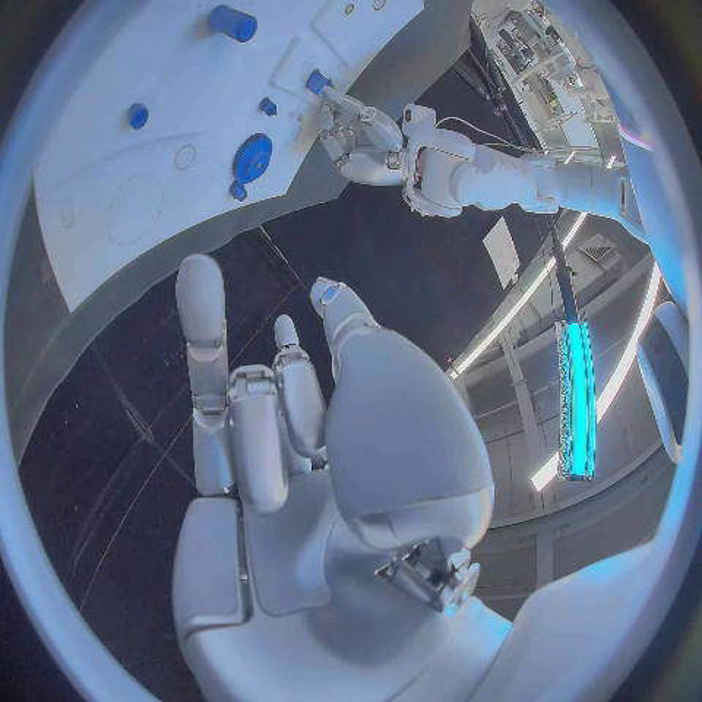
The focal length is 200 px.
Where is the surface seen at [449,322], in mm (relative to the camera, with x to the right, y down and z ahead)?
(628, -129, 1072)

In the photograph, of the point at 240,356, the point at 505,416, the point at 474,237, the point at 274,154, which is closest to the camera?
the point at 274,154

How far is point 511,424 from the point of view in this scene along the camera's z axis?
2.161m

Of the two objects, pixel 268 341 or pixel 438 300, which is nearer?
pixel 268 341

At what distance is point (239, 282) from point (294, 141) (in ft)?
2.177

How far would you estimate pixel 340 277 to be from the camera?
1.018 meters

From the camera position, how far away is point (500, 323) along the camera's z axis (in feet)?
6.294

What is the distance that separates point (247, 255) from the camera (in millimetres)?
836

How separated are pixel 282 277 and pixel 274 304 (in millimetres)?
145

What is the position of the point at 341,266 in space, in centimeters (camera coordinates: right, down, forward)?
(-1.2, -34.9, 100.5)

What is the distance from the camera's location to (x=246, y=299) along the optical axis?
0.794m

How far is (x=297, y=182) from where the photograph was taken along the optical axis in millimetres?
375

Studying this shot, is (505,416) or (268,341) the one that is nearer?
(268,341)

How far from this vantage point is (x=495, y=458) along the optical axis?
7.333ft

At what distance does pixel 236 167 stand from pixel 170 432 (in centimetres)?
67.1

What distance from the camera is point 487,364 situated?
286.5 cm

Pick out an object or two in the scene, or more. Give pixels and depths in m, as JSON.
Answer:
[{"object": "knob", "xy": [253, 154], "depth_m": 0.183}]

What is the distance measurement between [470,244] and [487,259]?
14.4cm
